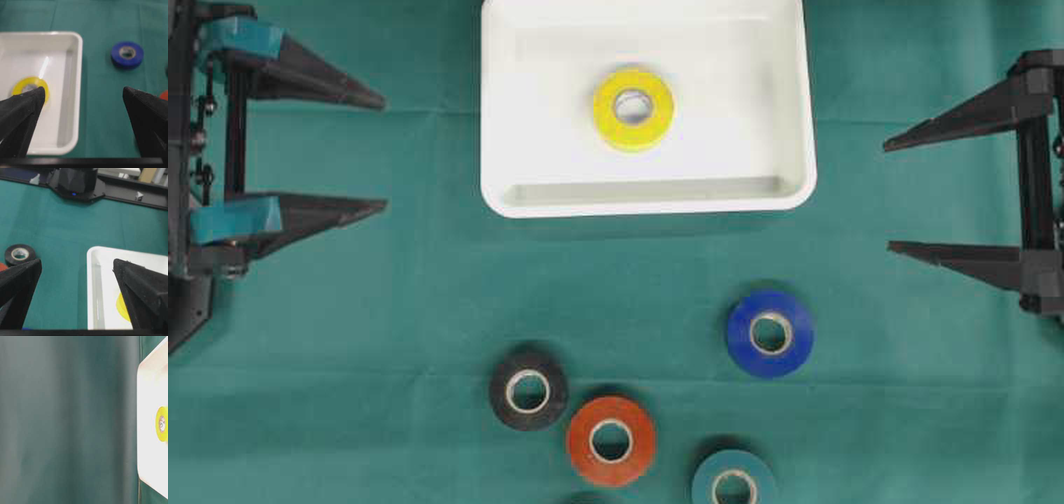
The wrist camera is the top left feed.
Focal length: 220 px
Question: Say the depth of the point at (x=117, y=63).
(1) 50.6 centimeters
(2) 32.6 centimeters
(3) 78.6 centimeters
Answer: (1)

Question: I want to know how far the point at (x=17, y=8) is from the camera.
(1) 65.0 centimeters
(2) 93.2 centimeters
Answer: (1)

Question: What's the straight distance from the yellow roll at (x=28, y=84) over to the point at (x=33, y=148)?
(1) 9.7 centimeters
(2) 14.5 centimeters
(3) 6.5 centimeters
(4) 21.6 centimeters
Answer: (2)

